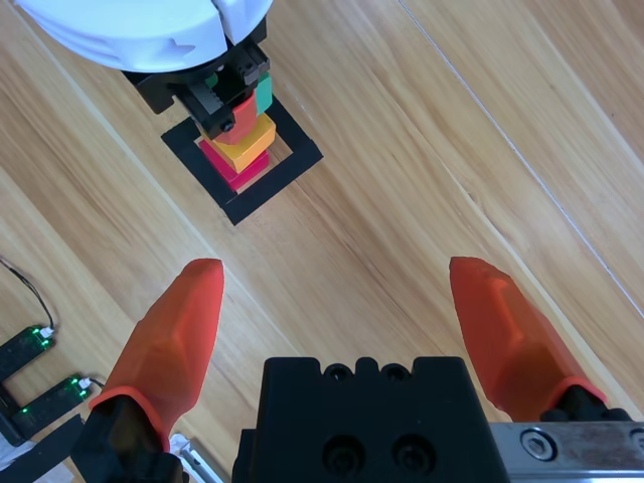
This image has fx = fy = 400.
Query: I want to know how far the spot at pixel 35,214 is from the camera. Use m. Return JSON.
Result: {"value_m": 0.330}
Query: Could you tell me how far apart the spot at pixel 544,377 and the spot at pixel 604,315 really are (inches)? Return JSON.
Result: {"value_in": 14.5}
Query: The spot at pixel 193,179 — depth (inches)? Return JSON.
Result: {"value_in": 13.6}
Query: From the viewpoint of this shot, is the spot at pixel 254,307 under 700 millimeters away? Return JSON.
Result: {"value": true}
